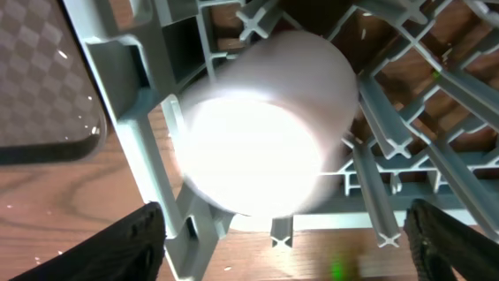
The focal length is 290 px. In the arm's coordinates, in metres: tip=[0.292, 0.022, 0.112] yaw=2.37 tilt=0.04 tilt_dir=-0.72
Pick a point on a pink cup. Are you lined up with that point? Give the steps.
Pink cup: pixel (264, 131)
Where the gripper would land: (282, 187)
Gap right in the image ≈ -0.007 m
Gap up in the image ≈ 0.023 m
Image right, in the arm's axes = (cos(yaw), sin(yaw)) = (cos(2.37), sin(2.37)) = (-0.717, 0.697)
Image up, in the arm's axes = (-sin(yaw), cos(yaw)) = (-0.697, -0.717)
Move = gap right × image right + gap up × image up = -0.007 × (-0.717, 0.697) + 0.023 × (-0.697, -0.717) = (-0.011, -0.021) m
Goal = tip + move = (0.292, 0.022) + (-0.011, -0.021) = (0.281, 0.001) m
Distance to move = √((-0.011)² + (-0.021)²) = 0.024 m
Lined up (within 0.02 m)? 0.024 ≥ 0.02, so no
